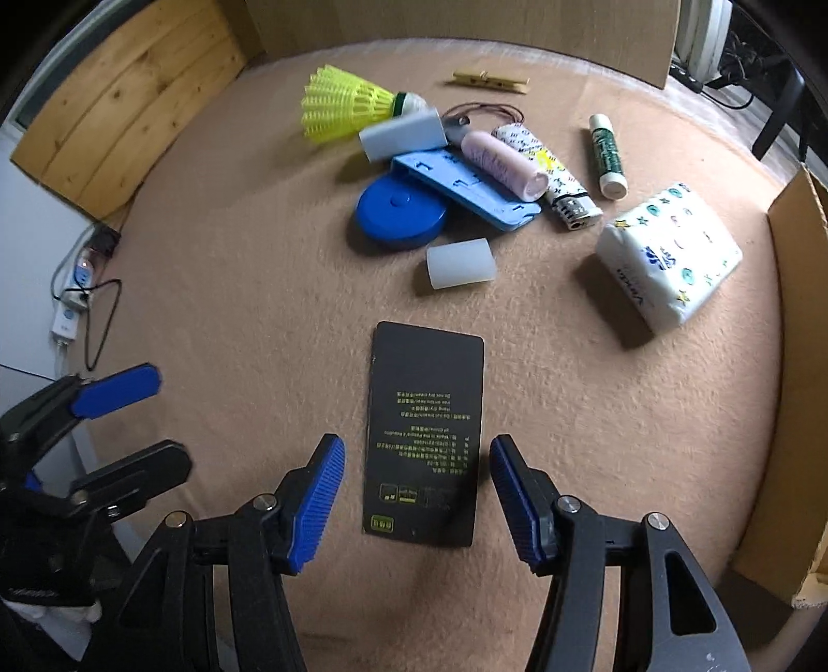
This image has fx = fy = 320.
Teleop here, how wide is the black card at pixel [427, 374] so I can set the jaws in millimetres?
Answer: 49 mm.
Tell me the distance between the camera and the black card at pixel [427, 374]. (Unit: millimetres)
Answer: 140 mm.
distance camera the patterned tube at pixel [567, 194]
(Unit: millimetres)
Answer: 132 mm.
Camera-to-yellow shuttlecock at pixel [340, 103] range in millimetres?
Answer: 154 mm.
